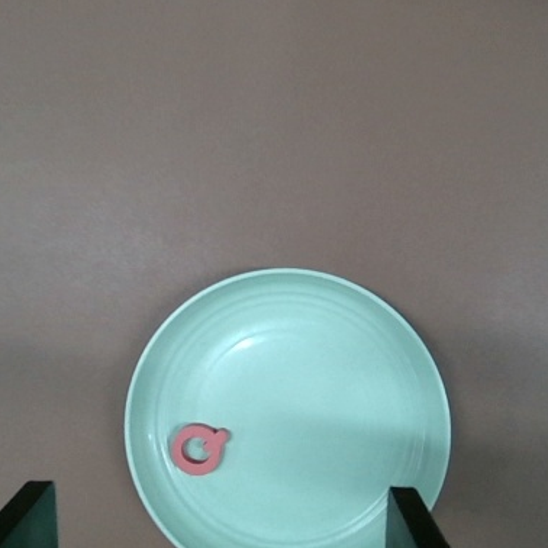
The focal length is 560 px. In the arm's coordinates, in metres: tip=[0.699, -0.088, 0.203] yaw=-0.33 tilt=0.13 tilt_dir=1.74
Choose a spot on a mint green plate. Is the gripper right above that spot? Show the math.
Mint green plate: at (287, 426)
Where the gripper would land: (263, 405)
Offset right in the image: about 0.015 m
Offset up in the image: about -0.014 m
Image right, in the arm's axes = (cos(yaw), sin(yaw)) = (cos(-0.33), sin(-0.33)) = (0.946, -0.324)
Image up, in the arm's axes = (-sin(yaw), cos(yaw)) = (0.324, 0.946)
Move = offset right * image right + offset up * image up = 0.015 * (0.946, -0.324) + (-0.014) * (0.324, 0.946) = (0.010, -0.018) m
Goal = tip + move = (0.699, -0.088) + (0.010, -0.018) = (0.709, -0.106) m
Length of the move = sqrt(0.010^2 + (-0.018)^2) = 0.021 m
Lined up (within 0.02 m)? 0.021 >= 0.02, so no
